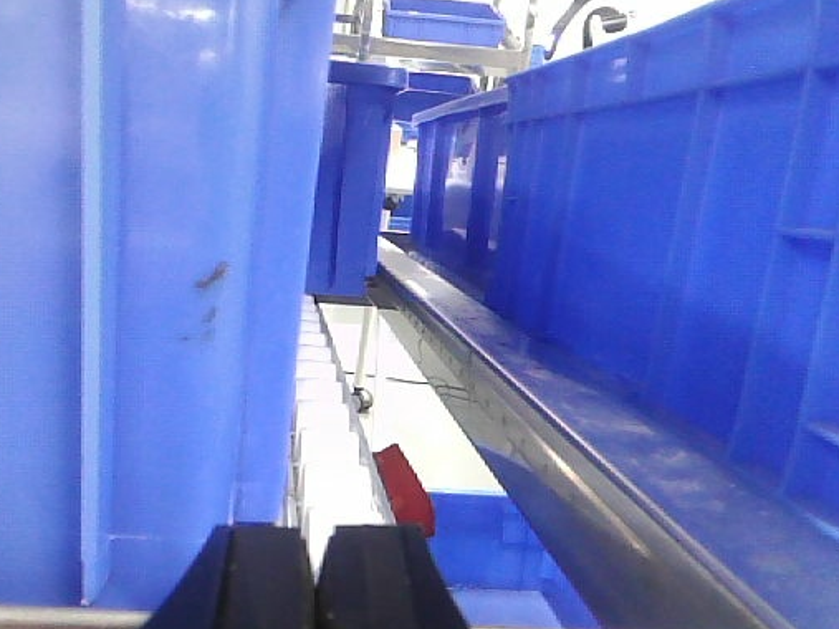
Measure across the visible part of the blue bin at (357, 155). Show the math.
Physical size ≈ 19.4 cm
Edge pixels: (342, 295), (368, 65)
Size in the image = √((368 - 342)² + (295 - 65)²) = 231 px
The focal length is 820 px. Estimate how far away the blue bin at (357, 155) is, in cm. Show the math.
Distance from the camera = focal length · physical size / size in the image = 820 · 19.4 / 231 = 68.9 cm
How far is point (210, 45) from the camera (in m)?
0.162
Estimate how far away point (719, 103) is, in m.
0.302
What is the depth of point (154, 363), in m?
0.179
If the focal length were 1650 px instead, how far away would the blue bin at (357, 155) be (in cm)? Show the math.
Distance from the camera = focal length · physical size / size in the image = 1650 · 19.4 / 231 = 138.6 cm
